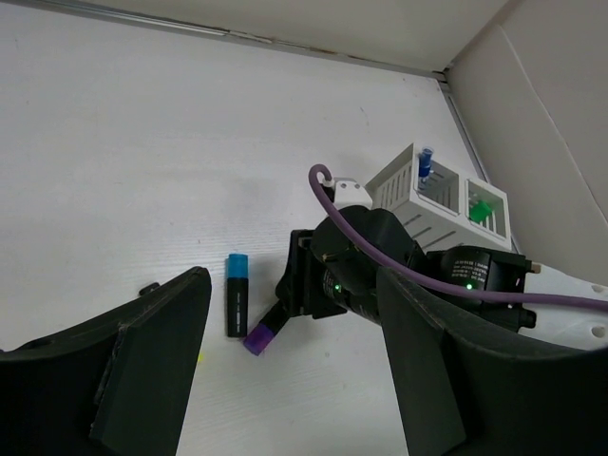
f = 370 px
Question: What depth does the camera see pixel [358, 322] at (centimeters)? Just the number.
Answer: 53.4

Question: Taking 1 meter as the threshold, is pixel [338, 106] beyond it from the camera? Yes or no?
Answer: no

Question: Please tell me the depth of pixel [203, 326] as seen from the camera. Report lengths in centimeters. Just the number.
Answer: 13.9

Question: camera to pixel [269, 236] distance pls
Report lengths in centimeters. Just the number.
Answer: 52.5

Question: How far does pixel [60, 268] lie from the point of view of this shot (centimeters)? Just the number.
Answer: 40.1

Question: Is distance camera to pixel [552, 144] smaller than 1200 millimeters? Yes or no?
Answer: yes

